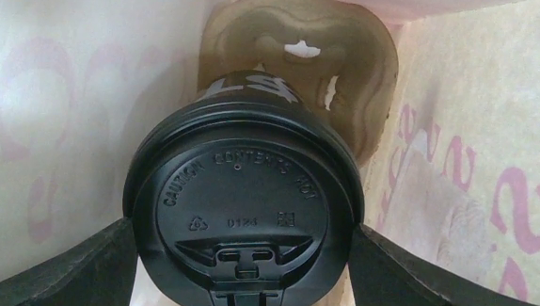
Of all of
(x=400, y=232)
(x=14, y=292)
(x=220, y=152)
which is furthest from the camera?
(x=400, y=232)

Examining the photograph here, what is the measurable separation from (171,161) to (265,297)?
5.9 centimetres

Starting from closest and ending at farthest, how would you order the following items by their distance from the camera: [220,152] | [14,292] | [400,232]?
[14,292], [220,152], [400,232]

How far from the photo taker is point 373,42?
0.193m

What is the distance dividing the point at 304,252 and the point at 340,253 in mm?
12

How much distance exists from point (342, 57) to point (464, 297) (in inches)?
5.50

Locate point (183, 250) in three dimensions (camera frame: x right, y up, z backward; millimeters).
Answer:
(-30, -34, -138)

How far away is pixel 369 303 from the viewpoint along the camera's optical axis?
119 mm

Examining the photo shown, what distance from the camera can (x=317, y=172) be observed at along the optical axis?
0.128 metres

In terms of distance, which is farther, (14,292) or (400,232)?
(400,232)

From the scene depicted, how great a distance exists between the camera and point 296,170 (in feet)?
0.419

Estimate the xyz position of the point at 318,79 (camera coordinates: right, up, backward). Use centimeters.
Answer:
(2.3, 3.6, -20.3)

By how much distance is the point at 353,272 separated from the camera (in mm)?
137

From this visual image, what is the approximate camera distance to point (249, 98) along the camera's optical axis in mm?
135

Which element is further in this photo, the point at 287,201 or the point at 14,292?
the point at 287,201

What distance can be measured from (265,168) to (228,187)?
0.014 meters

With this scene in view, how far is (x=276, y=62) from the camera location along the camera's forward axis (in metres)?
0.201

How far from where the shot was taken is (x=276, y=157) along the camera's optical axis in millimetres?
126

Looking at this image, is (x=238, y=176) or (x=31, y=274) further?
(x=238, y=176)

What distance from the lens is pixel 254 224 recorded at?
0.442 feet

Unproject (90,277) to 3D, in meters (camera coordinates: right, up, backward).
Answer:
(-0.045, -0.031, -0.098)

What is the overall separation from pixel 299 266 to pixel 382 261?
38 mm
